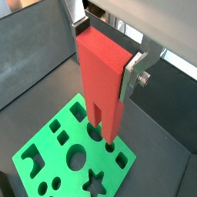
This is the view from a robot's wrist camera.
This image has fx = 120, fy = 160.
### nearer the camera? pixel (129, 77) or the green block located at (66, 154)
Answer in a sentence.
The closer one is pixel (129, 77).

### What distance separates pixel (21, 117) from the camera? Tell me briefly.
Close to 41.1 centimetres.

### How far is pixel (129, 77) located from the green block located at (66, 154)? Tell me briefly.
Around 26.1 centimetres.

### Looking at this photo, what's the depth of pixel (48, 108)? Tell me briefly.
43.0 centimetres from the camera.

### Pixel (36, 8) farther than pixel (52, 165) by? Tell me briefly.
19.1 centimetres, approximately.

### How far away does pixel (57, 138) sit from the point where this was shot? Answer in a sentence.
It's about 33.2 centimetres away.

### Guess how far pixel (175, 186) is from the lens. Answer in a sentence.
It's 32.3 centimetres away.

